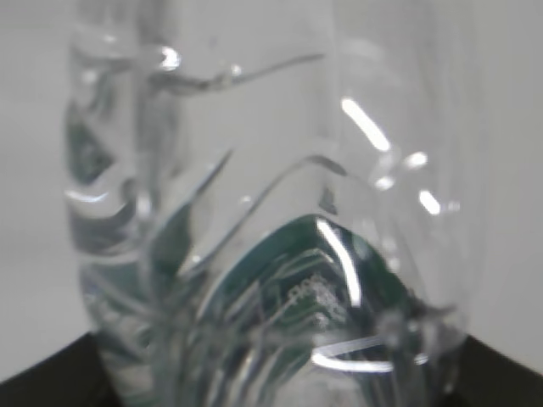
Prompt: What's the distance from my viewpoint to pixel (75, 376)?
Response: about 6.5 centimeters

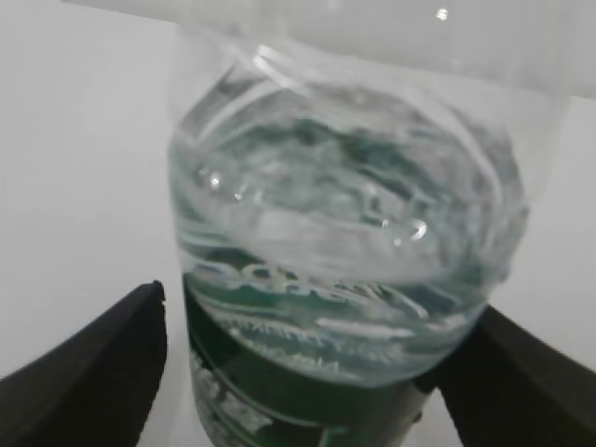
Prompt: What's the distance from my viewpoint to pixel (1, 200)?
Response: about 20.4 centimeters

